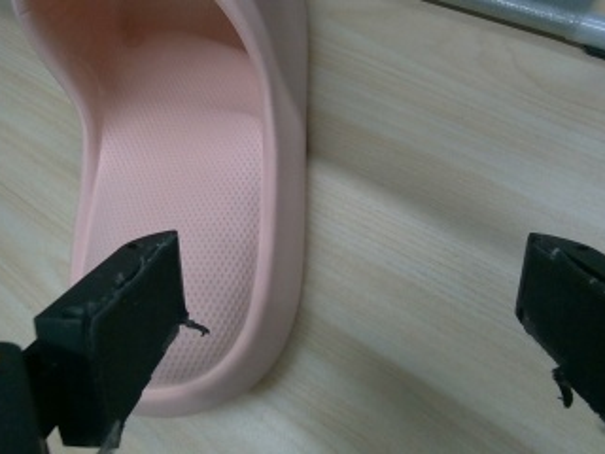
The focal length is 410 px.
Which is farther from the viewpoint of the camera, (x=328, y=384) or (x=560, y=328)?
(x=328, y=384)

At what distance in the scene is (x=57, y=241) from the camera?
7.68 inches

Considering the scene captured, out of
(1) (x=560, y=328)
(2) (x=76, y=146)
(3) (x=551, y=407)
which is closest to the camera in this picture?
(1) (x=560, y=328)

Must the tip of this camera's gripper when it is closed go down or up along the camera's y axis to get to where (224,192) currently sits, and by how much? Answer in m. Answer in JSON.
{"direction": "up", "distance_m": 0.021}

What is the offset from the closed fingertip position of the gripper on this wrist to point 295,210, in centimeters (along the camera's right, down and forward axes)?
(-1.5, -1.5, 4.7)

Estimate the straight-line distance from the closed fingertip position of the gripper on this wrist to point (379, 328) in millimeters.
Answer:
53

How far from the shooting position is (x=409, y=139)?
0.176 meters

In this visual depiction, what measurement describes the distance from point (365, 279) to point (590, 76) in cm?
13.0

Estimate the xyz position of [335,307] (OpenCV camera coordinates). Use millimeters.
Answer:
(13, 31, 159)

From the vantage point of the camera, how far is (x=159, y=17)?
20.5 centimetres

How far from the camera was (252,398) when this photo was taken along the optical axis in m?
0.153

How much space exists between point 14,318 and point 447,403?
0.610ft

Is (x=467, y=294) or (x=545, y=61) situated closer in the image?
(x=467, y=294)

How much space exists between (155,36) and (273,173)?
106 mm

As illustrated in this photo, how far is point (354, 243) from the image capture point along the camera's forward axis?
0.166 m

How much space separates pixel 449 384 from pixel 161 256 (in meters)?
0.110

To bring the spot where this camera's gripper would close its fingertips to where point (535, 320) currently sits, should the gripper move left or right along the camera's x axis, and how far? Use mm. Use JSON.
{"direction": "right", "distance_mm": 39}

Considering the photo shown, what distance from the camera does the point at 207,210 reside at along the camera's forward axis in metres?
0.150

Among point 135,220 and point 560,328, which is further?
point 135,220

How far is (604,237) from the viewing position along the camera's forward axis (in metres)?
0.147

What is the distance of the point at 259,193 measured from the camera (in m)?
0.151

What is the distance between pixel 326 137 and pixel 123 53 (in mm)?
103

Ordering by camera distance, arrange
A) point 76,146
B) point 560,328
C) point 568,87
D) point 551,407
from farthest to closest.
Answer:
1. point 76,146
2. point 568,87
3. point 551,407
4. point 560,328

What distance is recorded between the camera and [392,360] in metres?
0.148

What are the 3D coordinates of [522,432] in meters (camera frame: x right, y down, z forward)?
(0.073, 0.068, 0.132)

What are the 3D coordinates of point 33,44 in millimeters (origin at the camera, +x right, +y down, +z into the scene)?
(-99, -67, 153)
